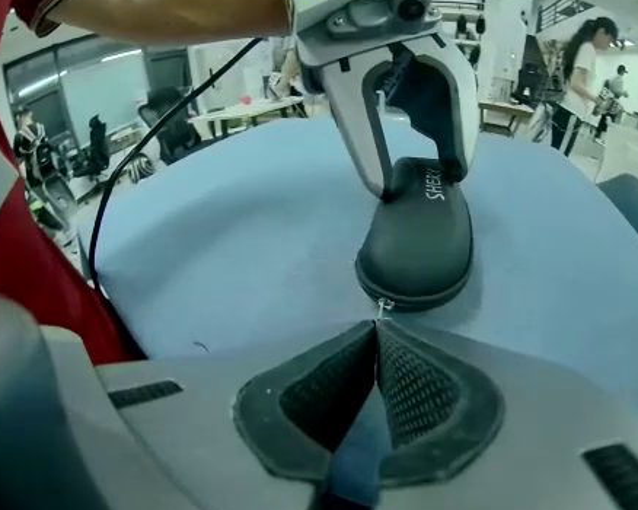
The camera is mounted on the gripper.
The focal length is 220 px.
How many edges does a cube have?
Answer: 12 edges
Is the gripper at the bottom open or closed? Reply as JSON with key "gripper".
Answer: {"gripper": "closed"}
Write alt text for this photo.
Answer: Two grippers work on a dark zippered case on a light blue surface, with a workspace behind.
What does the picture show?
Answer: A wide-angle view of one gripper holding a dark case on a blue tabletop while another, nearer gripper is at its zipper, with people and desks in the background.
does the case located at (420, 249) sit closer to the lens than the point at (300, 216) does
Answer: Yes
